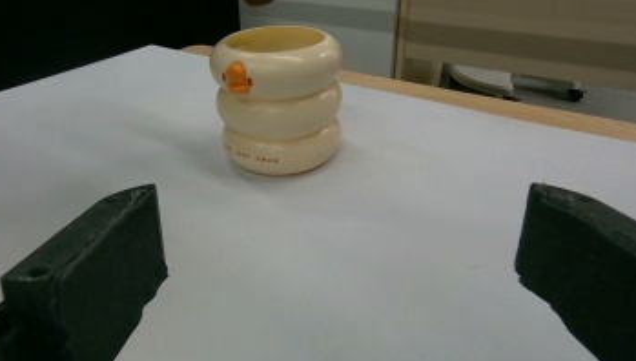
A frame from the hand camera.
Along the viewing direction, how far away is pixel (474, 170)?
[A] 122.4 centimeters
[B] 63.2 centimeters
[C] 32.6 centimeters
C
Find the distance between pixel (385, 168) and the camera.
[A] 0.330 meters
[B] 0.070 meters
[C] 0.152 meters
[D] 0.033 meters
A
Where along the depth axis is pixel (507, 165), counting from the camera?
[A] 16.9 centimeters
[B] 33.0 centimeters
B
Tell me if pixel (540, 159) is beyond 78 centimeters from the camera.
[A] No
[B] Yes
A
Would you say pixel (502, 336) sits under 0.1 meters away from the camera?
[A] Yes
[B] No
B
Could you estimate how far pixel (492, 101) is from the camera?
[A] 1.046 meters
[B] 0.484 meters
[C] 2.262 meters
B
